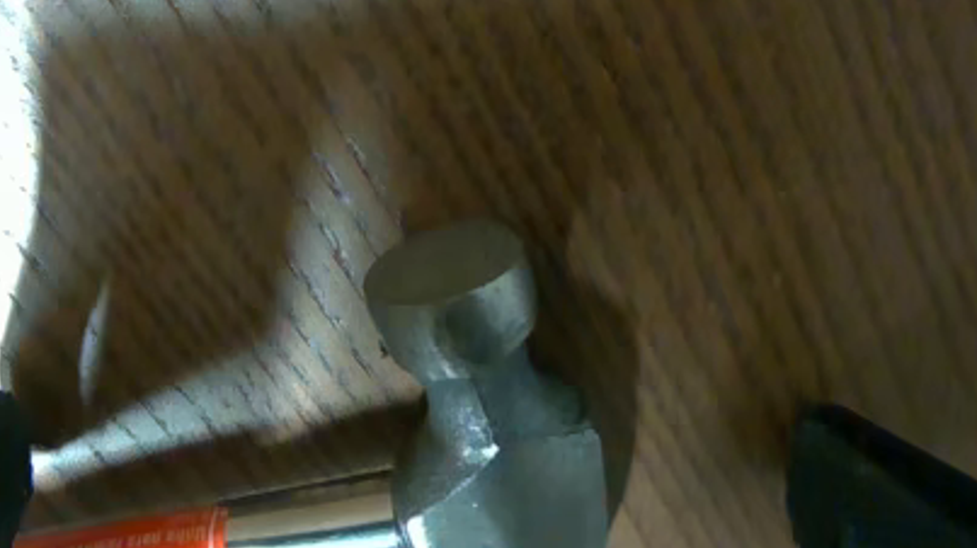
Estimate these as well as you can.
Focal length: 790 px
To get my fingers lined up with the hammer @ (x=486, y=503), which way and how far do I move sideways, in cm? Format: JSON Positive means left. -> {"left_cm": -0.9}
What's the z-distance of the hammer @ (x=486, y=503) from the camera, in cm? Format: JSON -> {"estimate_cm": 8.4}
